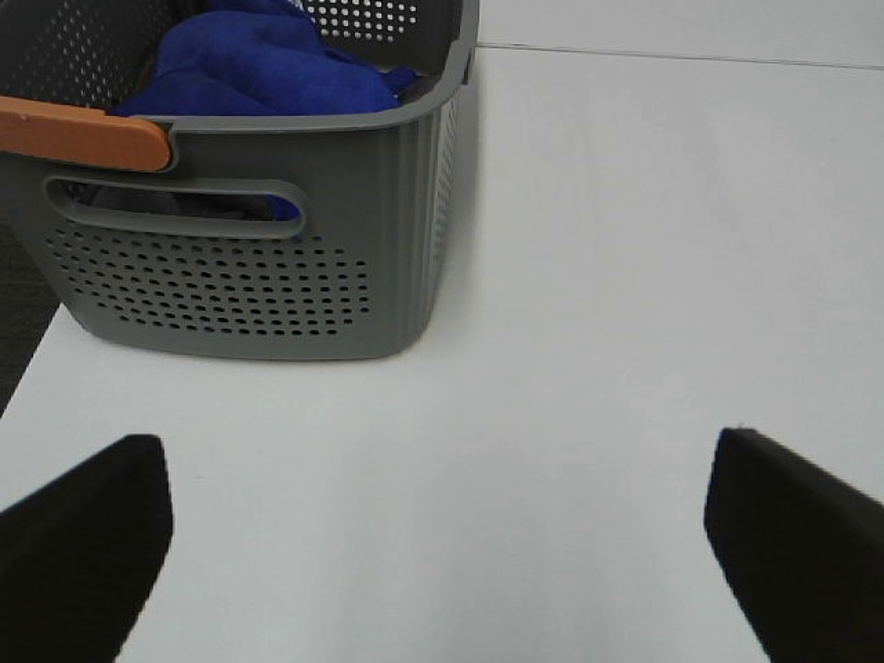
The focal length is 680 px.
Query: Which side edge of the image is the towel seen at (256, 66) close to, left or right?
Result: left
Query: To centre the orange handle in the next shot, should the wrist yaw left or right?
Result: left
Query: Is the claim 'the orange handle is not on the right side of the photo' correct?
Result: yes
